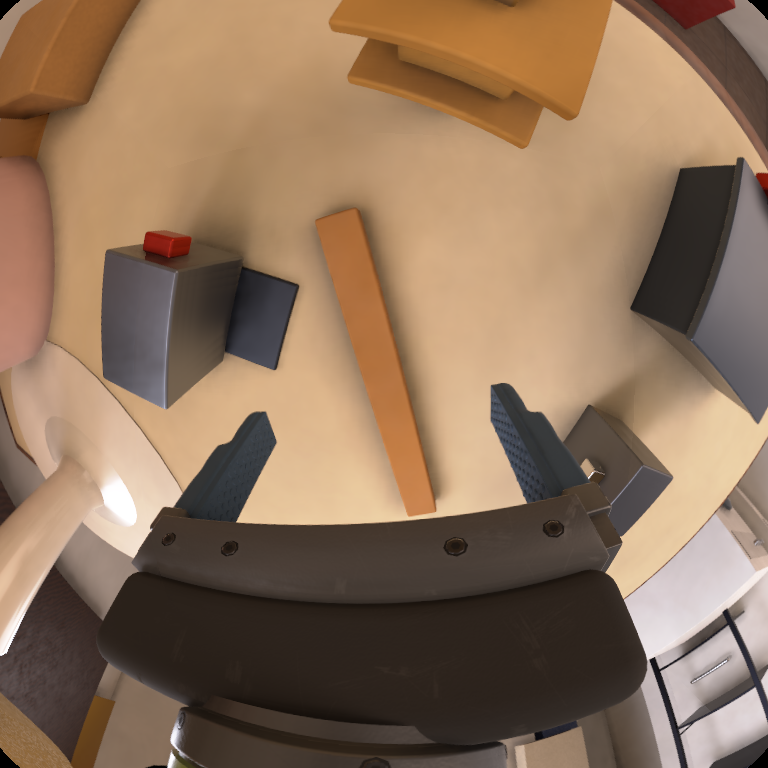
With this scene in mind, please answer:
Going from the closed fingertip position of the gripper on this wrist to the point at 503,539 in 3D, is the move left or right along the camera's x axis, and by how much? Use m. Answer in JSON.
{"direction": "right", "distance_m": 0.027}

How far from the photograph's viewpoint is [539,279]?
20.1 cm

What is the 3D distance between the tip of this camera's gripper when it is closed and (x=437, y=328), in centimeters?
9.6

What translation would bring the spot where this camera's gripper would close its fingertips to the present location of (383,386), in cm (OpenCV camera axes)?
(0.3, -1.4, 7.0)

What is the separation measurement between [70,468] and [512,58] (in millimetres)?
573

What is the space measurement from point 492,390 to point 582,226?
15.6 cm

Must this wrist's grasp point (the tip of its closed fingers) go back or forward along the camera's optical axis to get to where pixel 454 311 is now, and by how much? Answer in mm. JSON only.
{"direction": "forward", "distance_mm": 61}

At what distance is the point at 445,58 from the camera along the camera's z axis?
0.210 feet

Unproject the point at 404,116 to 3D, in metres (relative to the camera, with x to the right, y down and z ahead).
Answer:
(0.013, -0.175, 0.157)

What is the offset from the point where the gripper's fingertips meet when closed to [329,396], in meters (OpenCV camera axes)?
(-0.039, -0.006, 0.093)

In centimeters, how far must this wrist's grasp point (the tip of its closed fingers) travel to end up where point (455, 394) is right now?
10.7

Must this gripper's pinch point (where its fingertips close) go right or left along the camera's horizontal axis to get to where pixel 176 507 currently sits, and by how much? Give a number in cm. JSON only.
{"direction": "left", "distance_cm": 7.1}

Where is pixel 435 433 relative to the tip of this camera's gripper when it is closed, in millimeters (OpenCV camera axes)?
(46, 25, 105)

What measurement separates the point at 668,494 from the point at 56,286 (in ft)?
2.631

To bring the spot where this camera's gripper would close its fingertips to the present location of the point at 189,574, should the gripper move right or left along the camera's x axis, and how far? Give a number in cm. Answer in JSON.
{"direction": "left", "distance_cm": 4.0}

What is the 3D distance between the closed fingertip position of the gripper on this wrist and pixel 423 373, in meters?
0.092

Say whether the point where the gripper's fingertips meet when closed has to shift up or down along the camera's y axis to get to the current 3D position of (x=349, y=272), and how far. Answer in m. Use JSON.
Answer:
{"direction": "up", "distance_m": 0.085}

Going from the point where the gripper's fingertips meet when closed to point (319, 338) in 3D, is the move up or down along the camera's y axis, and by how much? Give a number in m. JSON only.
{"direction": "up", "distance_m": 0.049}

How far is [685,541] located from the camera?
1.202 feet

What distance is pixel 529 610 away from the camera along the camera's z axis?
0.129 ft
